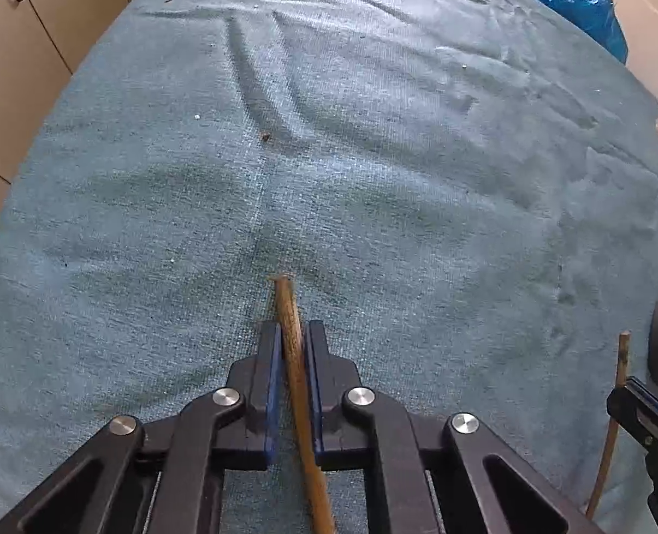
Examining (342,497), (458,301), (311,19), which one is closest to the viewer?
(342,497)

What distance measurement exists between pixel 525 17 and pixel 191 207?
0.357 metres

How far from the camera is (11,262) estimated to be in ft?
0.351

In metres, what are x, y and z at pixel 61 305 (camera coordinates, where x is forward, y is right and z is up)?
(0.111, -0.114, -0.019)

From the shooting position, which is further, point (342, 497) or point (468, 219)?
point (468, 219)

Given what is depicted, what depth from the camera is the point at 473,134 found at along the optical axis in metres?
0.168

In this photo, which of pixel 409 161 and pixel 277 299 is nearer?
pixel 277 299

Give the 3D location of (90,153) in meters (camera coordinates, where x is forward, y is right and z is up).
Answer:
(0.127, -0.116, 0.055)

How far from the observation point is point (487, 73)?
0.185 metres

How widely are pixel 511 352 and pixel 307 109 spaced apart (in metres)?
0.156

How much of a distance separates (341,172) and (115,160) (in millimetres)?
108

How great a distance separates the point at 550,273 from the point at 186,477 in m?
0.187

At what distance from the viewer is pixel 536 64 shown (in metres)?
0.203

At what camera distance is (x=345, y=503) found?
117mm

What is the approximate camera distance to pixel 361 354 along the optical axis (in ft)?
0.431

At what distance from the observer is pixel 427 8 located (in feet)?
0.633

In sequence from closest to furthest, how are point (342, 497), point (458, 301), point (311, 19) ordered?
point (342, 497) < point (458, 301) < point (311, 19)

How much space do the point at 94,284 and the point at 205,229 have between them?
55 mm

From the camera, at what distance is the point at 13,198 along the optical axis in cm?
11.3

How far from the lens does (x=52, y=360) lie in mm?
104

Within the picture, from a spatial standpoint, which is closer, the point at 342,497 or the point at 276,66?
the point at 342,497

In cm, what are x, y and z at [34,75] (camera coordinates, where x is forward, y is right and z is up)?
(49.8, -75.0, 49.0)

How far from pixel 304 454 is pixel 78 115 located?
198 mm
